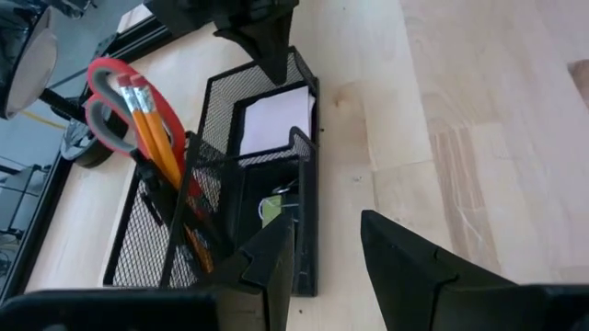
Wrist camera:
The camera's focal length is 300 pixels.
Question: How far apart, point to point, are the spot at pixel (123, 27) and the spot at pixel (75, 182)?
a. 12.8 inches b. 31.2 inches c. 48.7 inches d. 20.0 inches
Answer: a

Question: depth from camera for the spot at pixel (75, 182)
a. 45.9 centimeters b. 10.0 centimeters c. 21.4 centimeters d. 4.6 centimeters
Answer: a

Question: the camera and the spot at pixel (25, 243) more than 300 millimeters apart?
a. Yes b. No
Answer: a

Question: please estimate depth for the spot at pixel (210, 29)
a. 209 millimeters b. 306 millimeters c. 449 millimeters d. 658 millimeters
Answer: c

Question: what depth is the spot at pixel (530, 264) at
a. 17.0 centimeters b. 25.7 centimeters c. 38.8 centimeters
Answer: a

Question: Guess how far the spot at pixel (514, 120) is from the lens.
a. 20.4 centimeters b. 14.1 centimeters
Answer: a

